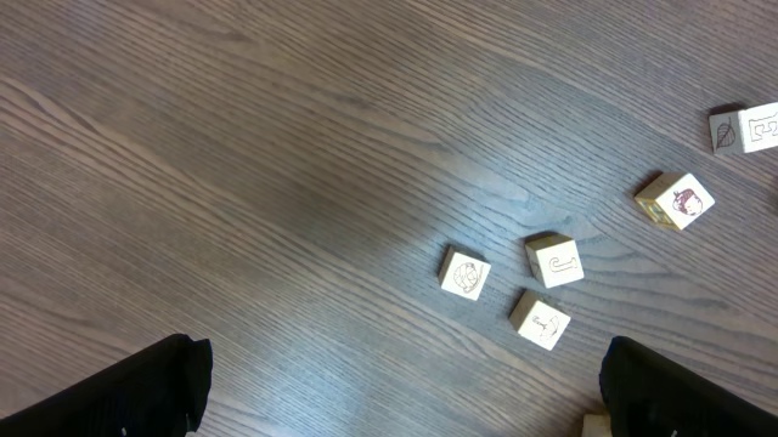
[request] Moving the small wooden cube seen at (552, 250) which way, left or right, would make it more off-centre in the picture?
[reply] right
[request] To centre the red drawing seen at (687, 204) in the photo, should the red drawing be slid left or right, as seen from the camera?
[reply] left
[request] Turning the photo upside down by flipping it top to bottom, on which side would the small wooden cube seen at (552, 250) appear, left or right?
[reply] right
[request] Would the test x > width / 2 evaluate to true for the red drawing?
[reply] yes
